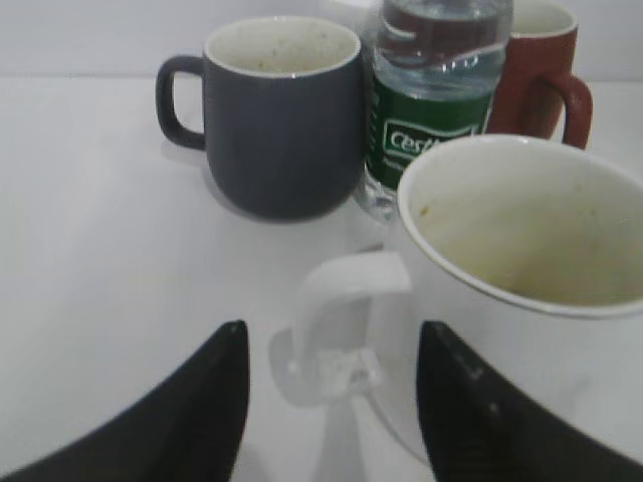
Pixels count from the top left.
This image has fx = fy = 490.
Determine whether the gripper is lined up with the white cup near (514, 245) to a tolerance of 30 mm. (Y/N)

N.

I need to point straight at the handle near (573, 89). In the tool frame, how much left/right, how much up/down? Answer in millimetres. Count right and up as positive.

[125, 48]

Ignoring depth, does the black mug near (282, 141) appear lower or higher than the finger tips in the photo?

Higher.

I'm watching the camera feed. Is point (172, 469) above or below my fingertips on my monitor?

Below.

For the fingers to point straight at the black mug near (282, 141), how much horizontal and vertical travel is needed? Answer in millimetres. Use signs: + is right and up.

[-22, 29]

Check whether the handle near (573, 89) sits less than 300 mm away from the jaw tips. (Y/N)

Y.

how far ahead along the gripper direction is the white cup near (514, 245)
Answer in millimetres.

78

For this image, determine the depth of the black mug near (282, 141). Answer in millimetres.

233

